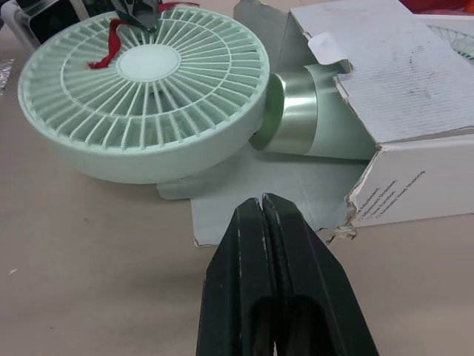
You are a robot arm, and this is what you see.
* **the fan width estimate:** 0.125 metres
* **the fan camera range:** 0.152 metres
